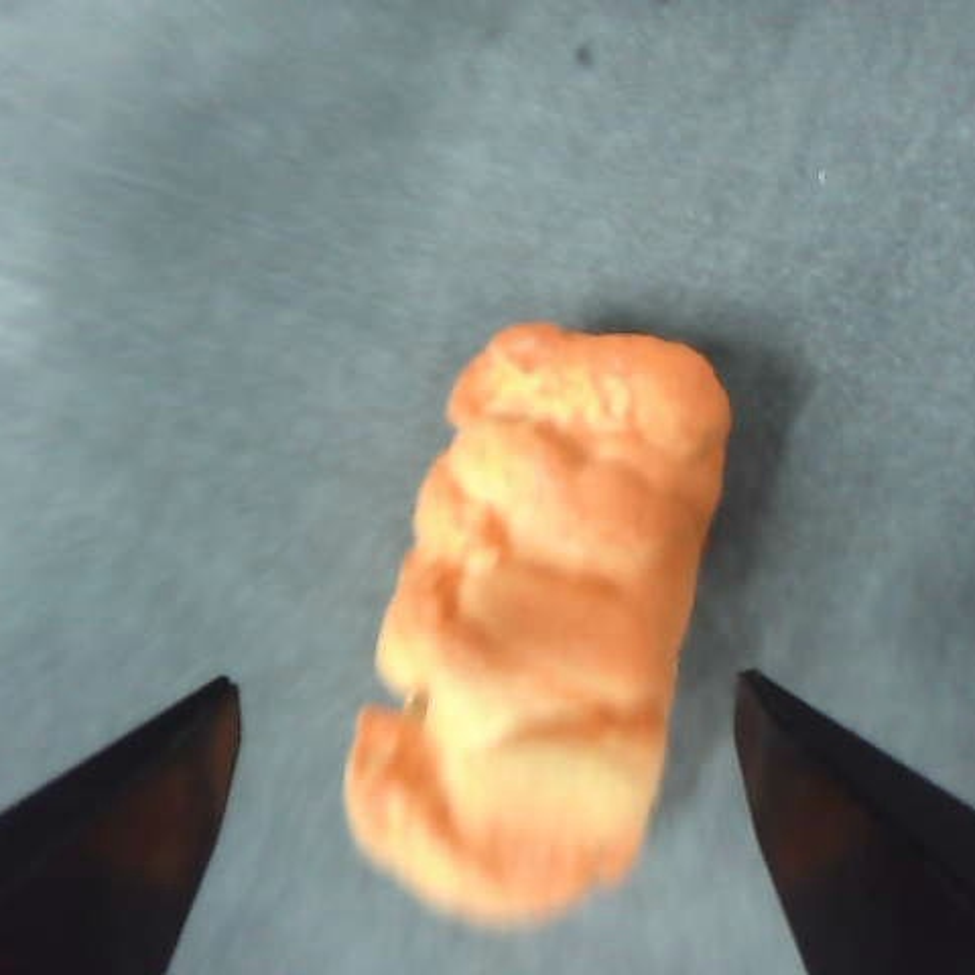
Query: Alignment to the golden-orange bread at [502, 793], two components please: lateral and vertical. I need it in centimeters.
Result: Correction is 0.2 cm to the right and 3.5 cm down.
Query: I need the approach-axis distance from the fingertips to the golden-orange bread at [502, 793]. I need it in centimeters.
Result: The golden-orange bread at [502, 793]: 2.4 cm.
